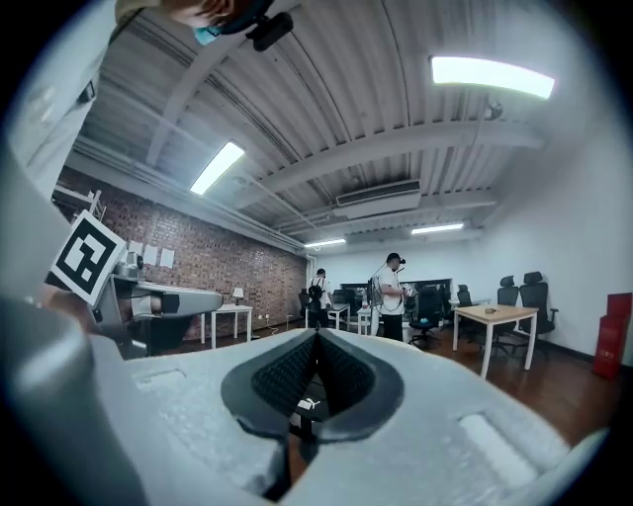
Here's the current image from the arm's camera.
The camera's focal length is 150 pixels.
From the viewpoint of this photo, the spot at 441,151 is 1.56 m away.
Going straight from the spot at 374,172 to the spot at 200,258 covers 3.49 m.
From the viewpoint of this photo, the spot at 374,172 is 2.21 m away.
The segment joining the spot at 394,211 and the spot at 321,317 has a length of 2.65 m.
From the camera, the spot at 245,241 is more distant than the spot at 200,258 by 1.00 m.
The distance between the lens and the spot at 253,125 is 1.36 m.
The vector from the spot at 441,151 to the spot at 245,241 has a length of 4.20 m.
